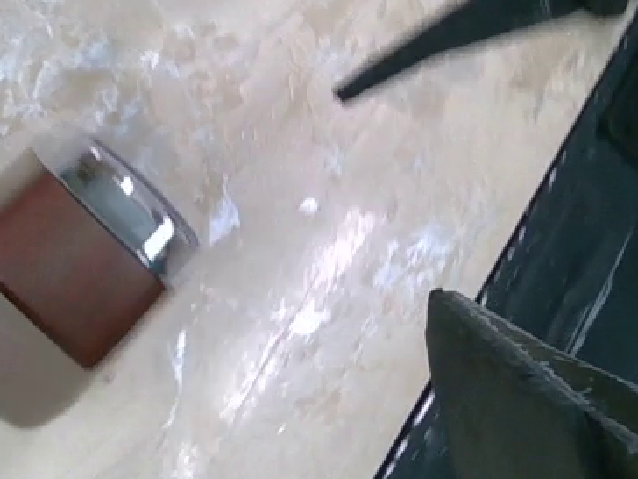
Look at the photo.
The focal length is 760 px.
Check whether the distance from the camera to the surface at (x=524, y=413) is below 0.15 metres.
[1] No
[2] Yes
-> [2] Yes
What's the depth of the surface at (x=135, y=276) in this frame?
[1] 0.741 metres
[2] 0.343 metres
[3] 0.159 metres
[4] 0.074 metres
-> [3] 0.159 metres
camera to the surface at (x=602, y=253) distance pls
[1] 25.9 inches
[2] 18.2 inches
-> [2] 18.2 inches
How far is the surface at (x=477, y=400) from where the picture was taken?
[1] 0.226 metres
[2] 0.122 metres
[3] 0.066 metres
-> [2] 0.122 metres
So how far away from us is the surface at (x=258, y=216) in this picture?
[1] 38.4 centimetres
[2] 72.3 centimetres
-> [1] 38.4 centimetres
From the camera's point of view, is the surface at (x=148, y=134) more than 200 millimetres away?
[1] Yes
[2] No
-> [1] Yes
